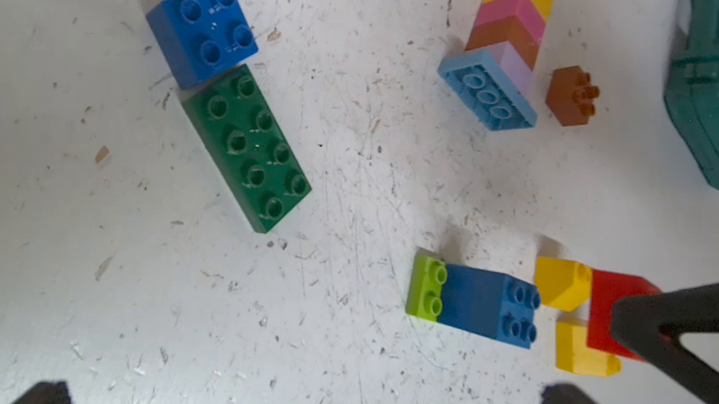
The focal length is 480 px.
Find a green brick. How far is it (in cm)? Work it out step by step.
Pixel: (229, 110)
Endpoints: (219, 168), (281, 132)
Size in pixels = sqrt((281 - 219)^2 + (168 - 132)^2) = 72 px
Physical size ≈ 3.2 cm
Depth = focal length * physical size / size in pixels = 480 * 3.2 / 72 = 21.3 cm
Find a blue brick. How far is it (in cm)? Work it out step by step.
Pixel: (200, 26)
Endpoints: (162, 51), (242, 14)
Size in pixels = sqrt((242 - 162)^2 + (51 - 14)^2) = 88 px
Physical size ≈ 3.5 cm
Depth = focal length * physical size / size in pixels = 480 * 3.5 / 88 = 19.1 cm
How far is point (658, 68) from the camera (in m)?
0.512
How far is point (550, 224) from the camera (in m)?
0.364
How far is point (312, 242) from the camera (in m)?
0.235
